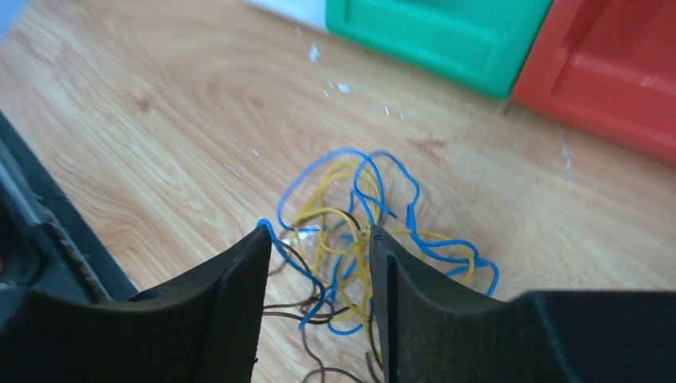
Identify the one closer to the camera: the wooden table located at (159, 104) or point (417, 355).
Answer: point (417, 355)
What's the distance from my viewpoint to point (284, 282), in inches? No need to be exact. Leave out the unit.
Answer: 9
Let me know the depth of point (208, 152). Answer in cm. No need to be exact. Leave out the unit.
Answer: 27
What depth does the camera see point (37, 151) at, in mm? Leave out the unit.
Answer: 365
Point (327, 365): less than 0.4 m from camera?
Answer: Yes.
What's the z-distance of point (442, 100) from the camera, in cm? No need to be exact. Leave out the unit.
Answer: 21
